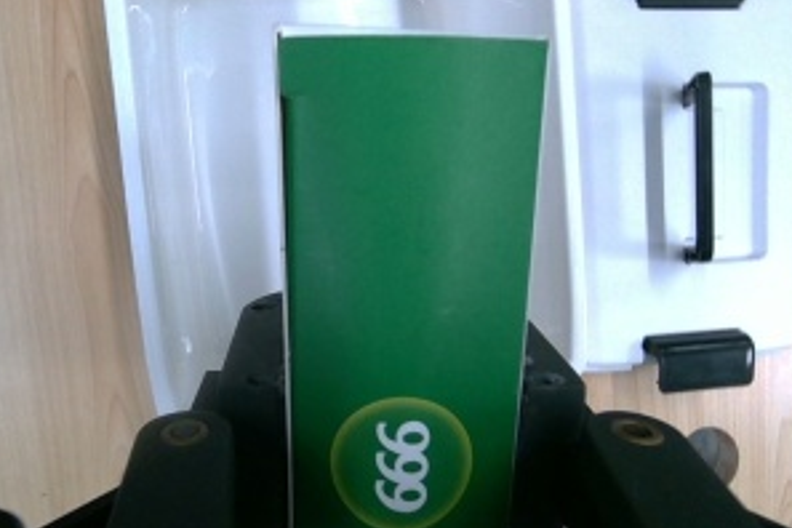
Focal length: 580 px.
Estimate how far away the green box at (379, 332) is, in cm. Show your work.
True size ≈ 2.8 cm
Endpoints: (289, 332), (524, 332)
Size in the image = 524 − 289 = 235 px
Depth = focal length × true size ÷ size in the image = 580 × 2.8 ÷ 235 = 6.9 cm
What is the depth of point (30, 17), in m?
0.319
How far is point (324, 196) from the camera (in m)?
0.066
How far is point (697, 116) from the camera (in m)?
0.319
